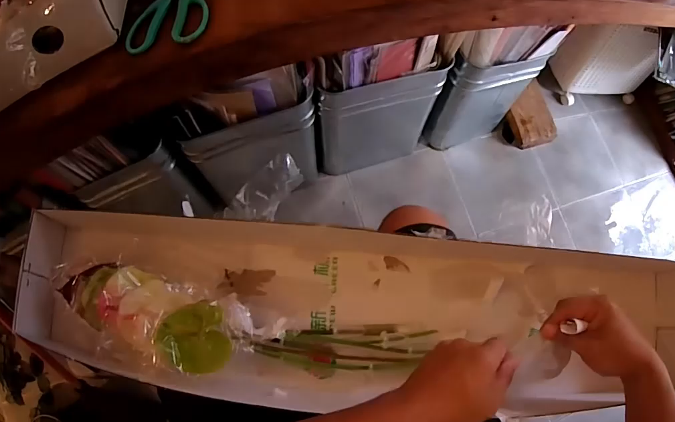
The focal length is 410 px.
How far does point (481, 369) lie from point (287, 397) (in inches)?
9.08

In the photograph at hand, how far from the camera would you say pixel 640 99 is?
4.060 ft

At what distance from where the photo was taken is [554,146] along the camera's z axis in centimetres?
121.7

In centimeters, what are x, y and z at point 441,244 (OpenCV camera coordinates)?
(13.6, 4.4, 52.9)

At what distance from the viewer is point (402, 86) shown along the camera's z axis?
2.812 feet

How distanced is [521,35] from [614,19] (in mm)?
257

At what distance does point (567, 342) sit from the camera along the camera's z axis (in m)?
0.37

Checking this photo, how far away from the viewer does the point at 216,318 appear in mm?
445

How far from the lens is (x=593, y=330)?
14.19 inches

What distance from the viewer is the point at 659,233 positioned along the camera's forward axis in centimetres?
113.1

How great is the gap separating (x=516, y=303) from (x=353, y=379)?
236 mm

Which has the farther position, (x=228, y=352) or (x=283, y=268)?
(x=283, y=268)

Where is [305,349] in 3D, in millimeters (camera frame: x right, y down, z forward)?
(-47, 170, 498)

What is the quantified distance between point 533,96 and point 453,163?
359 millimetres

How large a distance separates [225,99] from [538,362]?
2.204 ft

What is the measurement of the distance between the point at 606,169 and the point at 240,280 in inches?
48.80

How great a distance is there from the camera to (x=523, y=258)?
0.50 meters

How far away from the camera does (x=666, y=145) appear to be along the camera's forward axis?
120.2cm

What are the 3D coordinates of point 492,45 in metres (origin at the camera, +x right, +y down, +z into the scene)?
(0.292, -0.343, 0.747)
